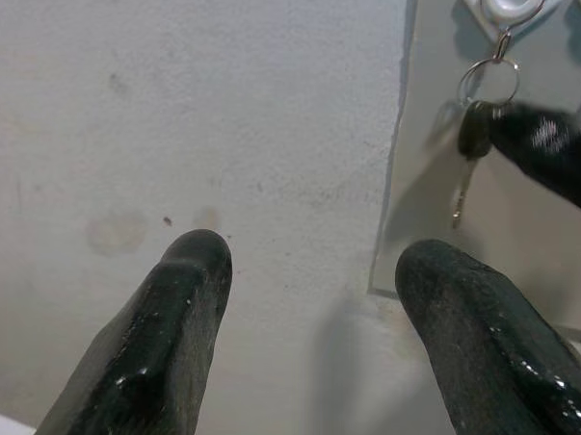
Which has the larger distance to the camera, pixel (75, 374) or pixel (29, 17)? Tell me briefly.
Probably pixel (29, 17).
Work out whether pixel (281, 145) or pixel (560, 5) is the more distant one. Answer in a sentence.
The more distant is pixel (281, 145).
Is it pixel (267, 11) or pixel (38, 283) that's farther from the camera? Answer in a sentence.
Pixel (38, 283) is further away.
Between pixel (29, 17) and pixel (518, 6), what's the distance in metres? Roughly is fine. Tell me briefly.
approx 0.38 metres
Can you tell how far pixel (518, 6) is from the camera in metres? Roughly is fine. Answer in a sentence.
I'd estimate 0.22 metres.
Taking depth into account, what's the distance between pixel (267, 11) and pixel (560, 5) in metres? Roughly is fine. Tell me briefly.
Somewhere around 0.18 metres.
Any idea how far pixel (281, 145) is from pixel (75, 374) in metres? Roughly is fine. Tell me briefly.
roughly 0.25 metres
